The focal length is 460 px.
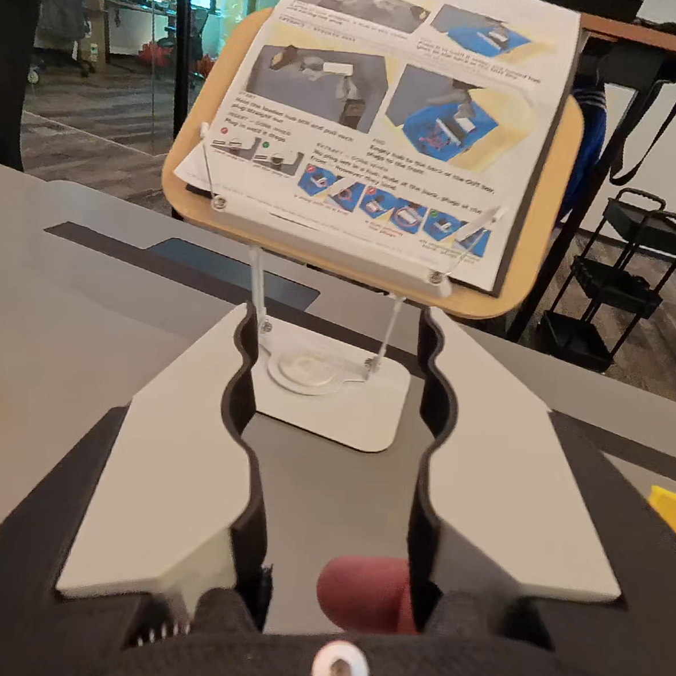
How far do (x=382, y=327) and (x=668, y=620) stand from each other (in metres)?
0.596

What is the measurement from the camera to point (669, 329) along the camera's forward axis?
2860 mm

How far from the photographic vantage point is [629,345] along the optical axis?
8.281 feet

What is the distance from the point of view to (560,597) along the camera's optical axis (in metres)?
0.060

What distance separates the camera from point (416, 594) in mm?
139

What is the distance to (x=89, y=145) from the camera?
3.252 metres

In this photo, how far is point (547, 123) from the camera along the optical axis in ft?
1.355

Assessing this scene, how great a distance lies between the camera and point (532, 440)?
0.277 feet

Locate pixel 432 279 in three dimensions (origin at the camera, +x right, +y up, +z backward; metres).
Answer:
(0.076, 0.045, -0.373)

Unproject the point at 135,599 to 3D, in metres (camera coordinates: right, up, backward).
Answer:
(-0.026, -0.034, -0.059)

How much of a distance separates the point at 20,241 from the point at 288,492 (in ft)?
1.695

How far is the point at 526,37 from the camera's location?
462 mm

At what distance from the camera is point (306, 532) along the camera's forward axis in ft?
1.150

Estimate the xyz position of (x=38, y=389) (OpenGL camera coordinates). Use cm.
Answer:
(-26.7, -4.8, -41.1)
